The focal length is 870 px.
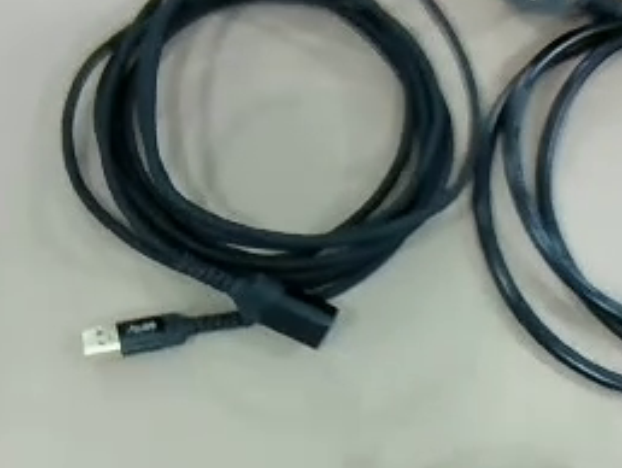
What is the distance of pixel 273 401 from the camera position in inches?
11.82

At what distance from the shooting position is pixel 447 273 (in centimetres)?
32.1

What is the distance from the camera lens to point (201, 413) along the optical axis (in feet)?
0.970

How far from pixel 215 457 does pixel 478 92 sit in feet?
0.569

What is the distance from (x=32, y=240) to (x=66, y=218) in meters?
0.014

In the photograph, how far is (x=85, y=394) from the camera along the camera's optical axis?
29.2 cm

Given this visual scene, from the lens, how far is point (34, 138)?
1.029ft

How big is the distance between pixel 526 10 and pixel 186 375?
0.670 feet

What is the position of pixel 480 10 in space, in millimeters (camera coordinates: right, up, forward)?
(69, 94, 353)

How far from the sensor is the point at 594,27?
34.8 centimetres

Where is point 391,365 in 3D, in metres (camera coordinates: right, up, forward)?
(0.029, -0.047, 0.309)

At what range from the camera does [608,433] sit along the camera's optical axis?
31.4 cm

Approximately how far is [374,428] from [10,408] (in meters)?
0.129

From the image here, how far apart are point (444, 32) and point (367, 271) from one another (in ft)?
0.308

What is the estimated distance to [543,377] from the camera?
31.6 centimetres

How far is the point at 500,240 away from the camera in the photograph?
0.328m

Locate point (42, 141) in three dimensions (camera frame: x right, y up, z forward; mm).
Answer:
(-99, 36, 314)

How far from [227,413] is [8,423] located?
0.254 feet

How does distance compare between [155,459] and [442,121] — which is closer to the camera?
[155,459]
